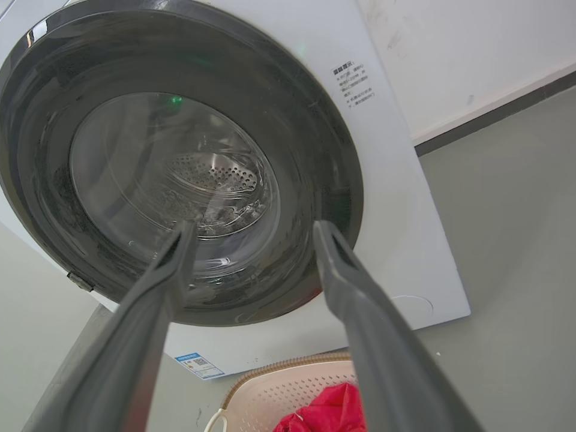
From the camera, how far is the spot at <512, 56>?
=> 85.5 centimetres.
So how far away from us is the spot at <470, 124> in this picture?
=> 96.6 centimetres.
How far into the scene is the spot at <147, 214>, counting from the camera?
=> 47.9 centimetres.
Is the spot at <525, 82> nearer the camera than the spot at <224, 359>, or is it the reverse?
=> The spot at <224, 359>.
